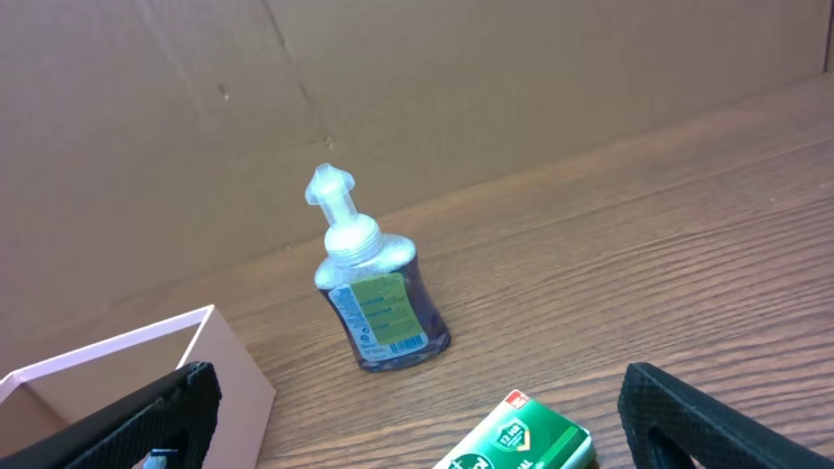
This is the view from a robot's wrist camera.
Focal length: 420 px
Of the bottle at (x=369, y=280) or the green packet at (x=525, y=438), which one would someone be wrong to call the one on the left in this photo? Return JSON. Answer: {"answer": "the green packet"}
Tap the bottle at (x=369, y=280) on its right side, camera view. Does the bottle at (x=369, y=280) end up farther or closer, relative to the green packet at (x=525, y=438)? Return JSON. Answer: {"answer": "farther"}
